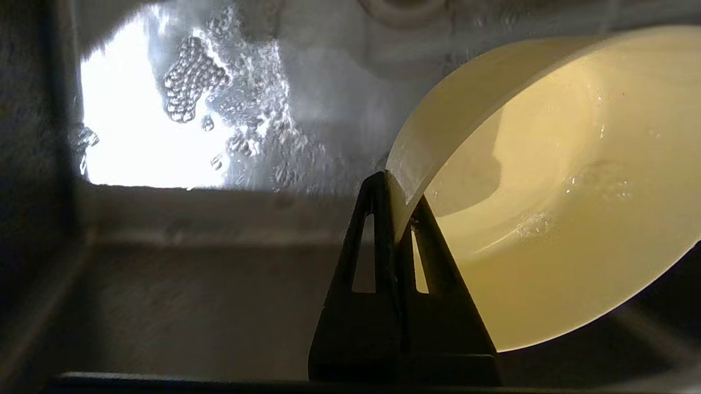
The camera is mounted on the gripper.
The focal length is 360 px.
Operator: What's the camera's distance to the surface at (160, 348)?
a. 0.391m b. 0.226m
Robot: b
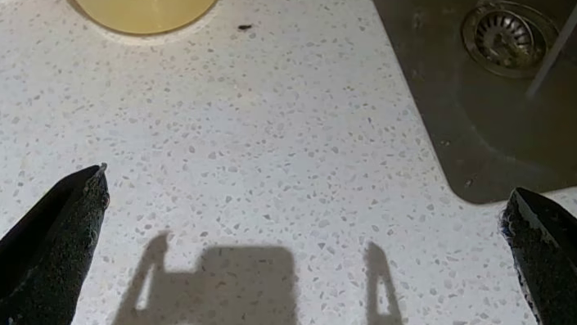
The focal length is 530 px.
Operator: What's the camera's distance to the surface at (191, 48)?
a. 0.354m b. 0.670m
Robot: a
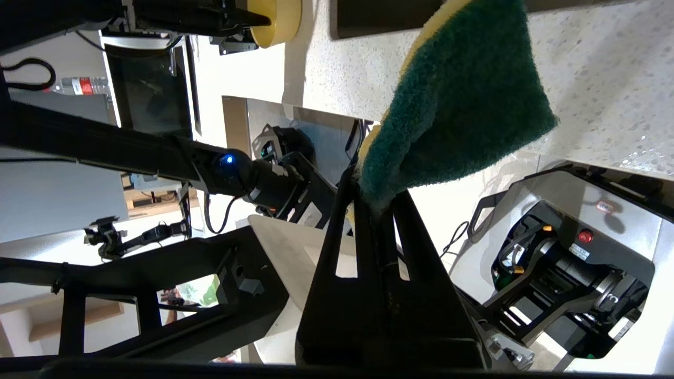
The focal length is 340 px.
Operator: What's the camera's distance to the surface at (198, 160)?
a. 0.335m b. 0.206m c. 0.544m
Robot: c
